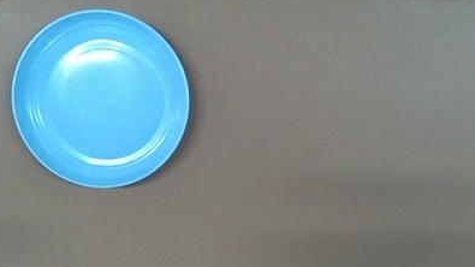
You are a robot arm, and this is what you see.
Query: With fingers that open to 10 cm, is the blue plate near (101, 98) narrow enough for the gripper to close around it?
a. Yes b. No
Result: b
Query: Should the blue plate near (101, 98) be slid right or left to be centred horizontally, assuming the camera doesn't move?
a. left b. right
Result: b
